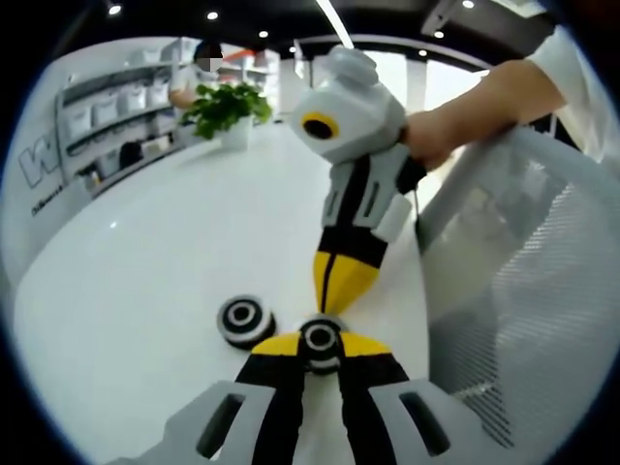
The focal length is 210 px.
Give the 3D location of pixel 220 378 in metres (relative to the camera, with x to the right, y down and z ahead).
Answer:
(-0.068, 0.100, 0.110)

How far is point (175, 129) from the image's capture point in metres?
2.003

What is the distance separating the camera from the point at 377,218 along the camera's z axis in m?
0.127

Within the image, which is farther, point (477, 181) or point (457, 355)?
point (477, 181)

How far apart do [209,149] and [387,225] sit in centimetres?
99.0

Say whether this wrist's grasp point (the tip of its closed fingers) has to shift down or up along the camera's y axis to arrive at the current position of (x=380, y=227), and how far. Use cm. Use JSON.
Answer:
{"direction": "up", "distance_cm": 6.5}

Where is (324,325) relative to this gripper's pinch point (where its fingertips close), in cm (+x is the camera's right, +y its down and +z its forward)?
(0.2, 0.0, 1.2)

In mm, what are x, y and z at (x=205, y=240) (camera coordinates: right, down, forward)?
(-143, 3, 242)

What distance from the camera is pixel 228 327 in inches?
4.98

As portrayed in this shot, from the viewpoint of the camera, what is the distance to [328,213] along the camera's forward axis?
176mm

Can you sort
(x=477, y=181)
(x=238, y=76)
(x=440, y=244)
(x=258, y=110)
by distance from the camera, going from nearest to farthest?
(x=477, y=181)
(x=440, y=244)
(x=258, y=110)
(x=238, y=76)

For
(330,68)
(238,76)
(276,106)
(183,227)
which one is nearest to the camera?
(330,68)

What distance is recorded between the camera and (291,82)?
3.865m

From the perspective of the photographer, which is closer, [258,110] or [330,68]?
[330,68]

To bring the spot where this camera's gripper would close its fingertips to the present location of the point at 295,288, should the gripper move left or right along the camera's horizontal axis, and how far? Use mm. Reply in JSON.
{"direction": "left", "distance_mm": 21}

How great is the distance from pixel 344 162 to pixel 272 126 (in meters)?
1.539

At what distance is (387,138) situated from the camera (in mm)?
126

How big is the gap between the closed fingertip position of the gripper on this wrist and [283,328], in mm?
44

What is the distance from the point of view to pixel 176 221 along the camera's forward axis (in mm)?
286

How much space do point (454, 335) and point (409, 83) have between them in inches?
209.09

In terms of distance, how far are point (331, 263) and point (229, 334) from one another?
92mm

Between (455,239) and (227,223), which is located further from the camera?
(227,223)

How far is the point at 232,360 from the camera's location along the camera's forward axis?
12.3 cm

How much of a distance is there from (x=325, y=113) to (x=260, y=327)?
152mm

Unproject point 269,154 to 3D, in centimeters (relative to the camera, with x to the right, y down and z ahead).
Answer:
(-14.6, -26.5, 60.5)

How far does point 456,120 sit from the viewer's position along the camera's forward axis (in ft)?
0.470

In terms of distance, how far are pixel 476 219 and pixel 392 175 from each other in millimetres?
137
